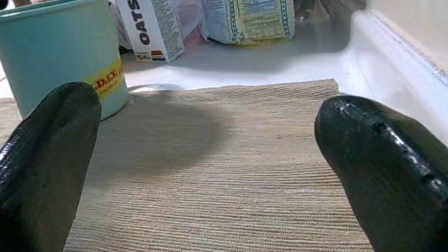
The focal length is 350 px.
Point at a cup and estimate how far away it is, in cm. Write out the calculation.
Location: (58, 49)
Edge pixels: (6, 74), (119, 50)
Apparent span = √((119 - 6)² + (74 - 50)²) = 116 px
Physical span ≈ 7.1 cm
Depth = focal length × physical span / apparent span = 350 × 7.1 / 116 = 21.4 cm
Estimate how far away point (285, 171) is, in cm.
14.3
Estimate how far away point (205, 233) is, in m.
0.12
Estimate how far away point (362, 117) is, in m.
0.08
